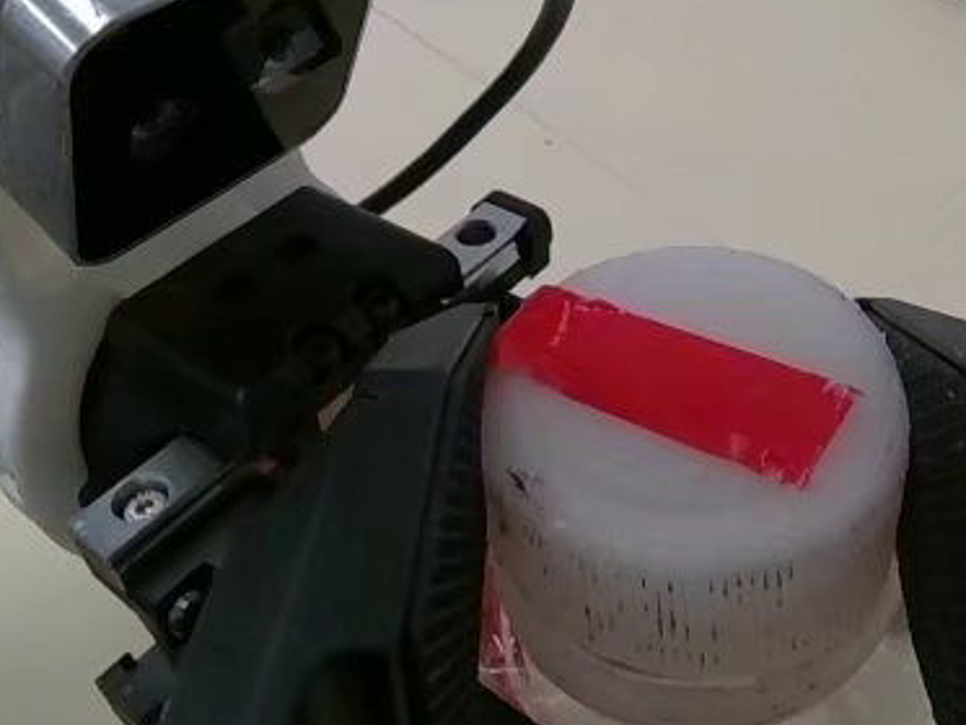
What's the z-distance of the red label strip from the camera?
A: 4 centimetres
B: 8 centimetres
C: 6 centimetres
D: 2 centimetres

B: 8 centimetres

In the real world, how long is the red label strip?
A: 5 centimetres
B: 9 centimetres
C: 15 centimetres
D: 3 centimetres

D: 3 centimetres

